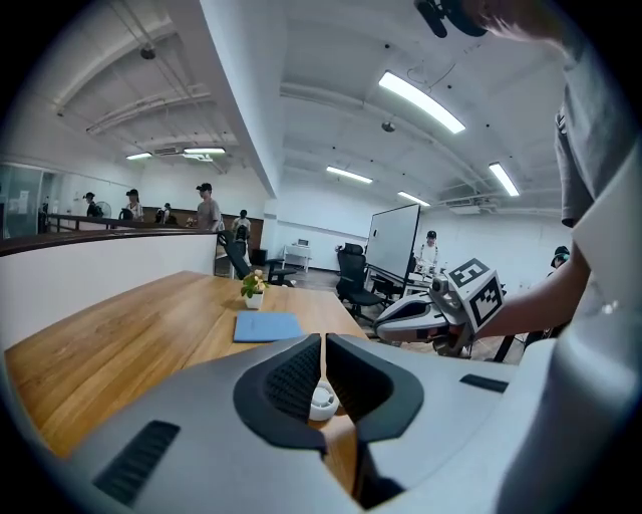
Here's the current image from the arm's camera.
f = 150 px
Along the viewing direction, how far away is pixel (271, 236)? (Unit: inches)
Roughly 185.5 in from the viewpoint.
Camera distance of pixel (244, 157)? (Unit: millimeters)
I'd say 3765 mm.
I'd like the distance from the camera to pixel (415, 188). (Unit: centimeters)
Around 433.6 cm.
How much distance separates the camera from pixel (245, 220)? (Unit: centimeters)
The depth is 366.0 cm.
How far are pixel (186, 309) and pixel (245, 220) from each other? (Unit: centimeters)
My estimate is 374.6 cm.
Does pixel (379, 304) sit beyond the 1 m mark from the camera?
Yes
